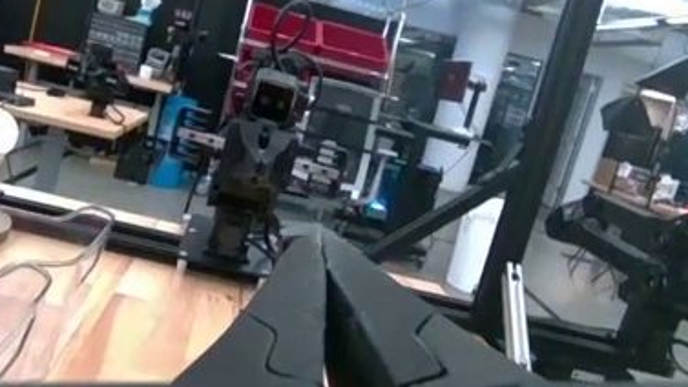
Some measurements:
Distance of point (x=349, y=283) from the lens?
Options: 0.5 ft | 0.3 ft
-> 0.3 ft
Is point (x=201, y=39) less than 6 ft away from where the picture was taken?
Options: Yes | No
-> No
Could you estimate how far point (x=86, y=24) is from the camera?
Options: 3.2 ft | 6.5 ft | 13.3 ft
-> 13.3 ft
